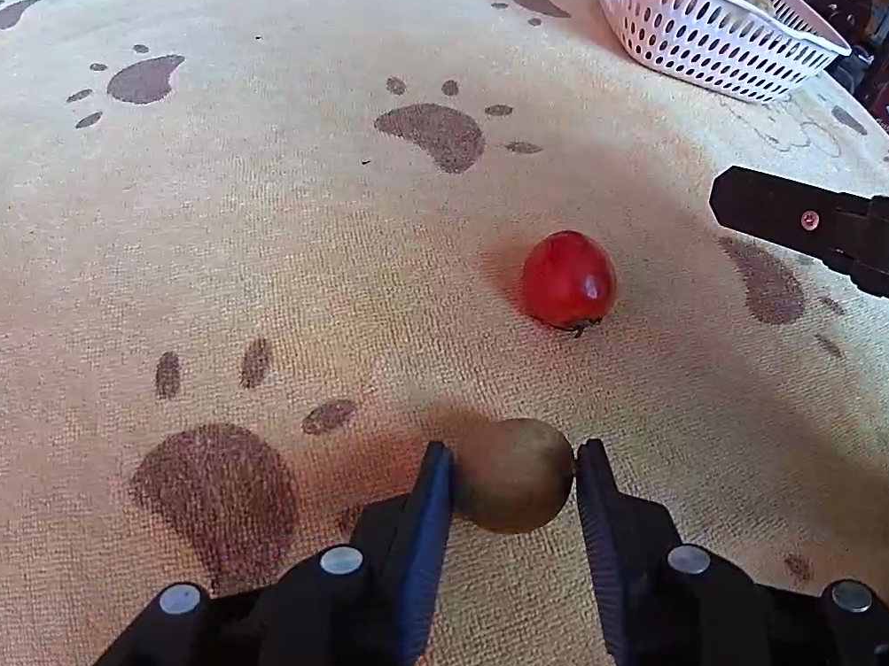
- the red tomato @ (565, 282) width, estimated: 2.8 cm.
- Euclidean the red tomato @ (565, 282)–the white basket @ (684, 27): 19.9 cm.
